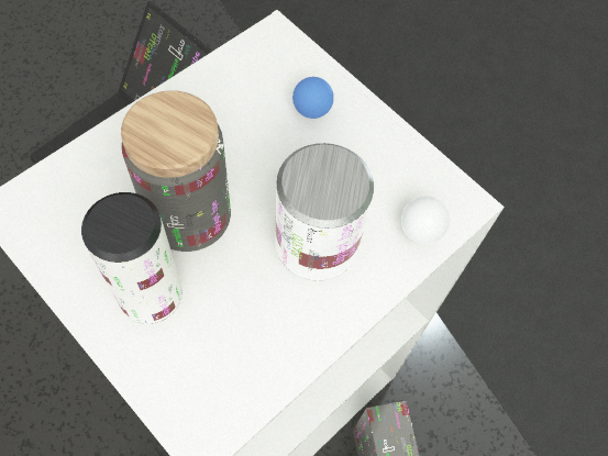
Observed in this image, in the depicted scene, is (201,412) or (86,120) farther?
(86,120)

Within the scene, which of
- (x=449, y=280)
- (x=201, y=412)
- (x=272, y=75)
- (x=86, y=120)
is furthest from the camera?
(x=86, y=120)

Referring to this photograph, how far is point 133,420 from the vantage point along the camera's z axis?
1146 millimetres

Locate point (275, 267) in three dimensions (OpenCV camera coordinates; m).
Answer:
(-0.025, 0.035, 0.597)

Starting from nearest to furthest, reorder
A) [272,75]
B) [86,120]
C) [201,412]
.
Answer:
[201,412], [272,75], [86,120]

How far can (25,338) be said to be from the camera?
120.0cm

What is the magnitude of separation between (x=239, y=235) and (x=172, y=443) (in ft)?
0.60

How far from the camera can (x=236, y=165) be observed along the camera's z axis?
64.2 centimetres

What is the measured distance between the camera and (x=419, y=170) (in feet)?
2.13

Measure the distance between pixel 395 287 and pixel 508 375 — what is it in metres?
1.68

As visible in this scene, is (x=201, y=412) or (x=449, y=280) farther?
(x=449, y=280)

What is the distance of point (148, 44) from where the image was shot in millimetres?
1350

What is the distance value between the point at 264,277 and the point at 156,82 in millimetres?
882

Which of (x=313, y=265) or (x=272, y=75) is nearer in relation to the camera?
(x=313, y=265)

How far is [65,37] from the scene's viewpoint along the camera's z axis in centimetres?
150.6

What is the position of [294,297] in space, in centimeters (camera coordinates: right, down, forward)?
(-0.8, 5.9, 58.5)

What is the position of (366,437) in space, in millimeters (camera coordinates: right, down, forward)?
(95, 317, 1024)

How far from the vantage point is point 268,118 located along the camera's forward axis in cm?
66.8

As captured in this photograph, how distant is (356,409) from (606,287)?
145.2 centimetres

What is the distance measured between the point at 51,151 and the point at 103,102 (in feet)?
0.49

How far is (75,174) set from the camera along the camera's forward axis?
0.63 m

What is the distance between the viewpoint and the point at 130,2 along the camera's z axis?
5.122 ft

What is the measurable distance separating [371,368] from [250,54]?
16.73 inches
